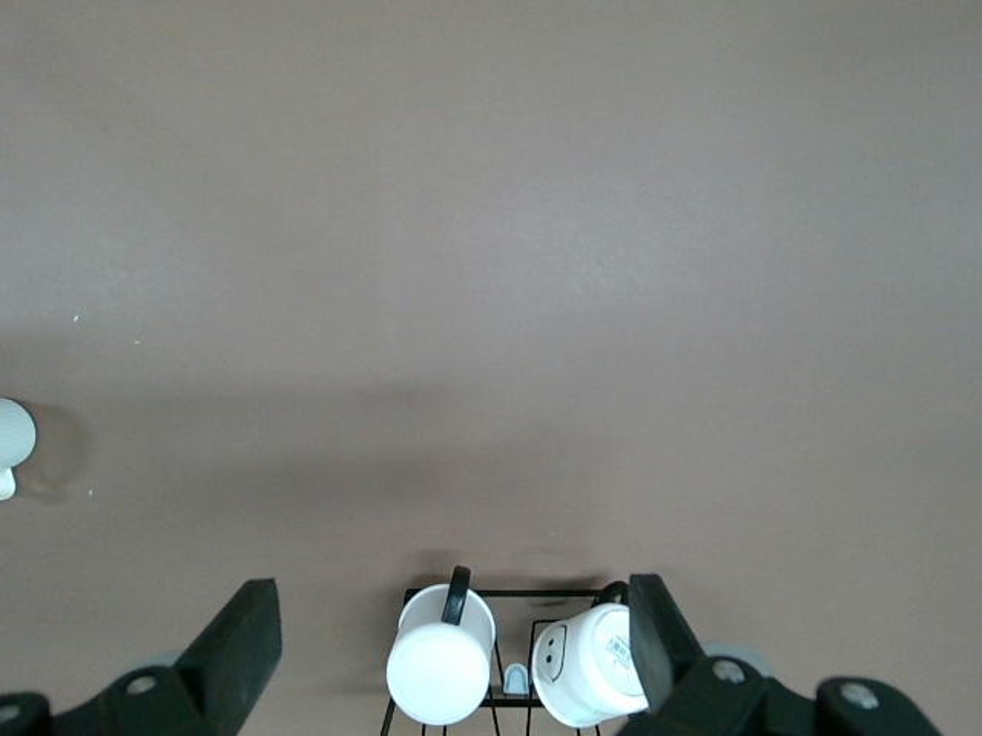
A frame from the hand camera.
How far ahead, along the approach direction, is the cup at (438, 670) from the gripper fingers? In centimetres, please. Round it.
around 30 cm

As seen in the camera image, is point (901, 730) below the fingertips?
yep

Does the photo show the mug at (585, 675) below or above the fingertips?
below

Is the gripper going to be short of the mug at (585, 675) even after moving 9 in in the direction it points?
yep

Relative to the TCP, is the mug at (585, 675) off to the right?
yep

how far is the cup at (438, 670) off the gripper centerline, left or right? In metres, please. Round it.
0.03 m left

